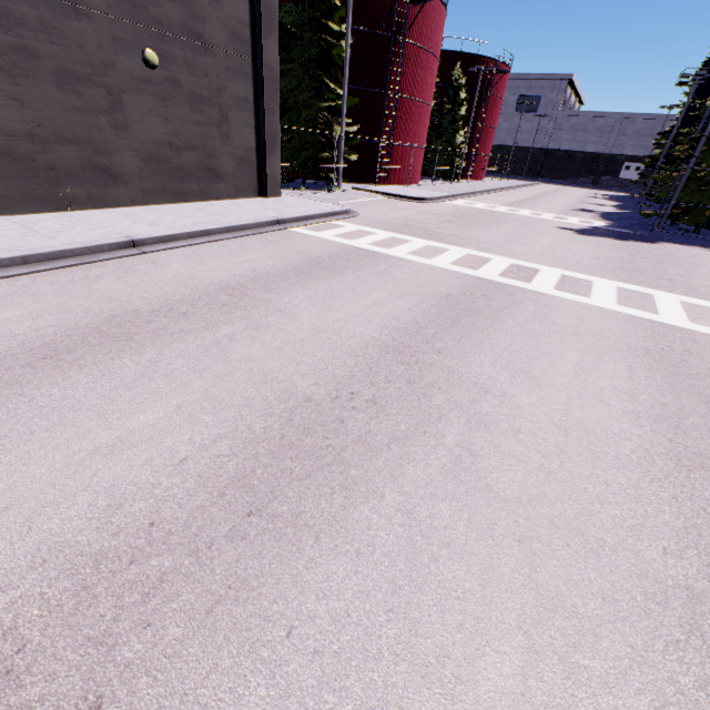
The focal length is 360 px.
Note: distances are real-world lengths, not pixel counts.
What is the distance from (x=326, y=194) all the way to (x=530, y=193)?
1052 inches

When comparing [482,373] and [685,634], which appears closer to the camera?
[685,634]

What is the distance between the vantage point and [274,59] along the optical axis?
14.3 meters

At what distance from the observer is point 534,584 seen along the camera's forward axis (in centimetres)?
266

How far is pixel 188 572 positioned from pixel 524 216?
76.1 feet

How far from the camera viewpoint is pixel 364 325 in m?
6.25

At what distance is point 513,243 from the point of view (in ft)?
44.7

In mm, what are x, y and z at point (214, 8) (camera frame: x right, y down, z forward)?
(-4750, -11734, 12016)

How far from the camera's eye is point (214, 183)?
14.2 meters

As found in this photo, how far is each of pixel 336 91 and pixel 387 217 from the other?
455 inches

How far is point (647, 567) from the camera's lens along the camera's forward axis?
2854 mm

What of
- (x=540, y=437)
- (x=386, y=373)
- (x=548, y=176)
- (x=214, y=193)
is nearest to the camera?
(x=540, y=437)

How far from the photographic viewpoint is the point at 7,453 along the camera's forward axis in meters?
3.27

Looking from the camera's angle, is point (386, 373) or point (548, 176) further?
point (548, 176)

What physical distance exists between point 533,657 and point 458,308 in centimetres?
590

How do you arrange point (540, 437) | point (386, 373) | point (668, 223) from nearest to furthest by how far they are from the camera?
point (540, 437), point (386, 373), point (668, 223)

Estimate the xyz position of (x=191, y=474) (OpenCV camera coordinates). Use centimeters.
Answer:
(-149, 109, 324)

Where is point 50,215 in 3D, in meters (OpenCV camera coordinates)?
(-8.55, -3.91, 9.97)

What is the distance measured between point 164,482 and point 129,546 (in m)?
0.59

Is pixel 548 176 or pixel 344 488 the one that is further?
pixel 548 176

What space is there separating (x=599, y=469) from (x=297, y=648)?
3363mm

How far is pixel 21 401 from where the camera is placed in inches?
152

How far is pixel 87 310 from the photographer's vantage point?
5836mm
